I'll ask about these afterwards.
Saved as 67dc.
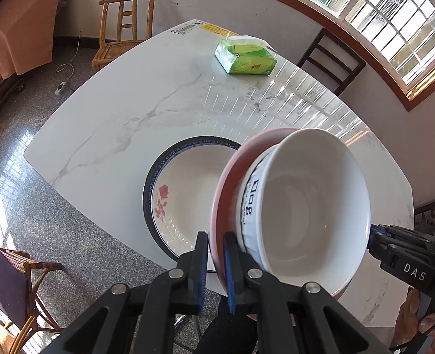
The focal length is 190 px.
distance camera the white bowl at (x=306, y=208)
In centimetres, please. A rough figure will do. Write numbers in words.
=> Fifteen centimetres
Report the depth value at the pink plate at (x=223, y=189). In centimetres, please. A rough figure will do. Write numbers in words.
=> Twelve centimetres
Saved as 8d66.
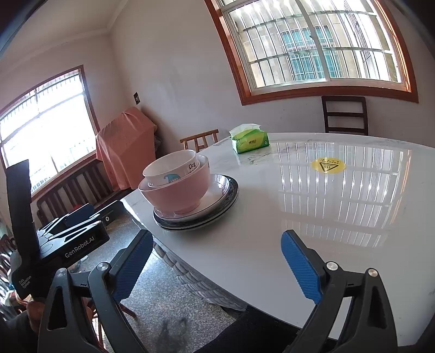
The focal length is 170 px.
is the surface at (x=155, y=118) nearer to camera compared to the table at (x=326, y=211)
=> No
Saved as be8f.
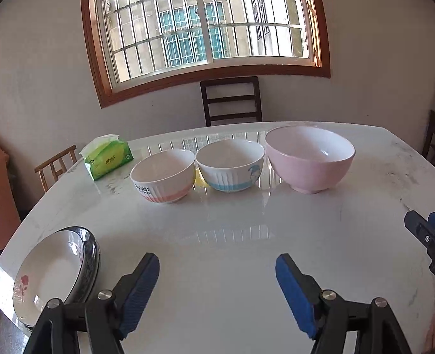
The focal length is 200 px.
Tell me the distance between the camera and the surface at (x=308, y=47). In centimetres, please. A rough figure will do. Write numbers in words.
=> One hundred three centimetres
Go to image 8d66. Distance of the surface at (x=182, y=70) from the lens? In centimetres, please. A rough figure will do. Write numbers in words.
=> One hundred fifty-one centimetres
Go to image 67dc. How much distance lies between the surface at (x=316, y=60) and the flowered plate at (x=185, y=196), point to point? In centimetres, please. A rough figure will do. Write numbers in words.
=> One hundred eighteen centimetres
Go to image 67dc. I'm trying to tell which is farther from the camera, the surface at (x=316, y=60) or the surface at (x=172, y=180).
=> The surface at (x=316, y=60)
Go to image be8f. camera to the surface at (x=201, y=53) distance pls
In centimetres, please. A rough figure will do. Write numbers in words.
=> One hundred sixteen centimetres
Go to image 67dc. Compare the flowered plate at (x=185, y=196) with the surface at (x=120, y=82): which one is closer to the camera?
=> The flowered plate at (x=185, y=196)
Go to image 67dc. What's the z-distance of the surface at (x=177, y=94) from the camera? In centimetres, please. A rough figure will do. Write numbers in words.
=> Thirty-five centimetres
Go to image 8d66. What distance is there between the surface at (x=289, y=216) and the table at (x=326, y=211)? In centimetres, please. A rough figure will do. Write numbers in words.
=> Seven centimetres
